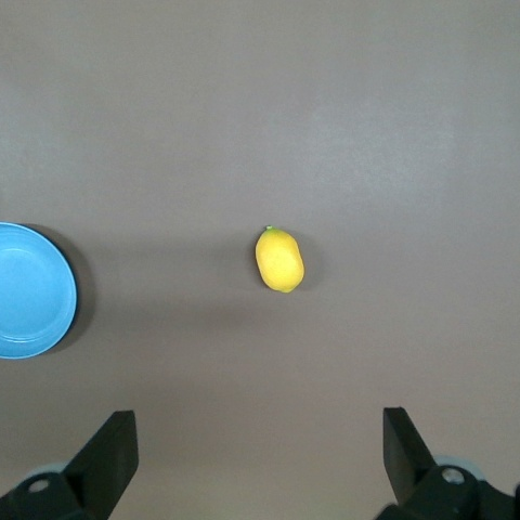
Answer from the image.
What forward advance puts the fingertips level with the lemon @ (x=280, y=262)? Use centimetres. Estimated 39.0 cm.
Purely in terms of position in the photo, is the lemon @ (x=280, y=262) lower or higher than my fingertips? In the photo, the lemon @ (x=280, y=262) appears higher than the fingertips.
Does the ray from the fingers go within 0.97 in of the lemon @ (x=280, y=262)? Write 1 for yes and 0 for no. 1
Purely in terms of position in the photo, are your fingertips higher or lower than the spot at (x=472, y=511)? In the photo, the fingertips appear higher than the spot at (x=472, y=511).
